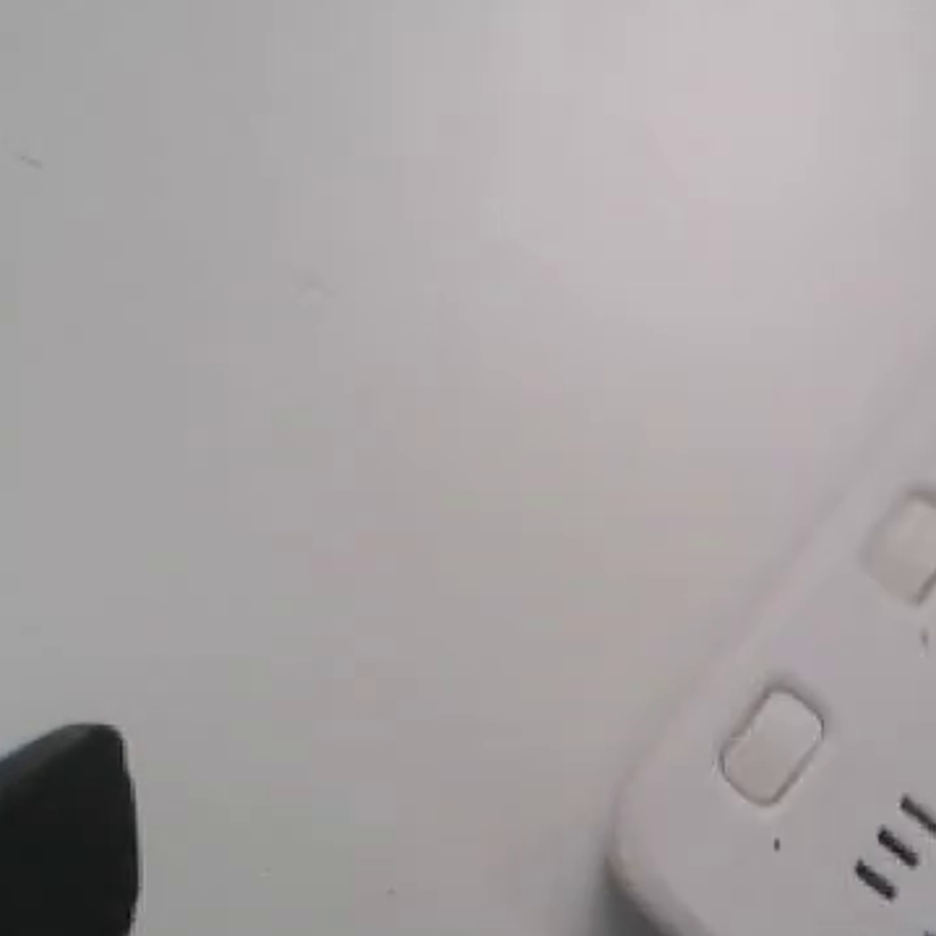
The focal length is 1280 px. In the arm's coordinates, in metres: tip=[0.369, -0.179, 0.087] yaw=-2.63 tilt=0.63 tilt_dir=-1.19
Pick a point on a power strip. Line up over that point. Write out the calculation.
Power strip: pixel (882, 819)
Where the gripper would land: (589, 861)
Offset right in the image ~ 0.046 m
Offset up in the image ~ 0.006 m
Image right, in the arm's axes = (cos(yaw), sin(yaw)) = (cos(-2.63), sin(-2.63)) = (-0.872, -0.490)
Image up, in the arm's axes = (-sin(yaw), cos(yaw)) = (0.490, -0.872)
Move = offset right * image right + offset up * image up = 0.046 * (-0.872, -0.490) + 0.006 * (0.490, -0.872) = (-0.037, -0.028) m
Target = tip + move = (0.369, -0.179) + (-0.037, -0.028) = (0.332, -0.207) m
Distance to move = sqrt((-0.037)**2 + (-0.028)**2) = 0.046 m
Already lined up (within 0.02 m)? 0.046 >= 0.02, so no
